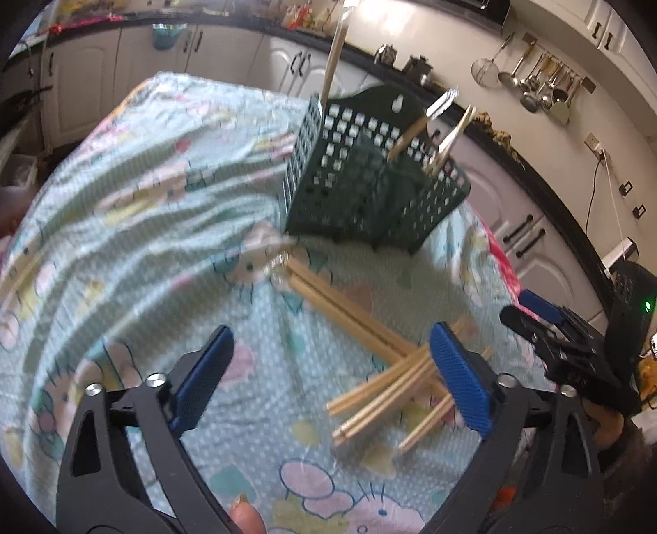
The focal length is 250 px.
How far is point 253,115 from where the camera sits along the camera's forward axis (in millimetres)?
381

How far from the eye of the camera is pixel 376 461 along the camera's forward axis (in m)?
0.139

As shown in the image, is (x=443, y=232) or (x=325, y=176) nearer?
(x=325, y=176)

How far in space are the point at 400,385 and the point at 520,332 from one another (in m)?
0.106

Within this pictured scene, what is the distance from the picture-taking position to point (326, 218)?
23.8cm

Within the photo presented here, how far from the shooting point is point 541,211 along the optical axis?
533 mm

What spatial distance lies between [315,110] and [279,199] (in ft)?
0.371

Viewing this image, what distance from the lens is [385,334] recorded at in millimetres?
213

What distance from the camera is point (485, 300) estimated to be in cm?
32.2

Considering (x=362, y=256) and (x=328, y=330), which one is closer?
(x=328, y=330)

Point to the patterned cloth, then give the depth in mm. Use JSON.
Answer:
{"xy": [136, 196], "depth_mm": 188}

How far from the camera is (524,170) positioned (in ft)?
1.695

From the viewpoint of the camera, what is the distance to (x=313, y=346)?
18.2cm

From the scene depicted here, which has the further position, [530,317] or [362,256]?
[362,256]

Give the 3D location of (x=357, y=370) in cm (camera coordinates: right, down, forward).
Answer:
(2.3, 8.4, 18.4)

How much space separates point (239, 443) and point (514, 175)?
812mm

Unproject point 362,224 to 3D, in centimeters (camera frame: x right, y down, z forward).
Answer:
(3.5, -3.8, 25.7)
